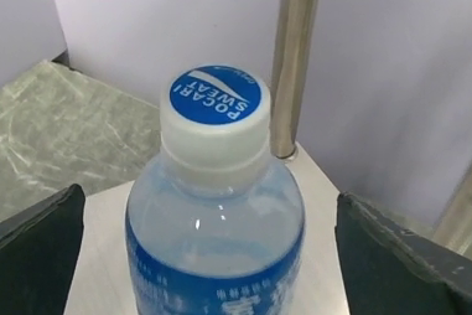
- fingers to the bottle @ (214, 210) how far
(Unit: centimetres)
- It's 1.1 centimetres.
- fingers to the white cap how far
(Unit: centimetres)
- It's 3.7 centimetres.
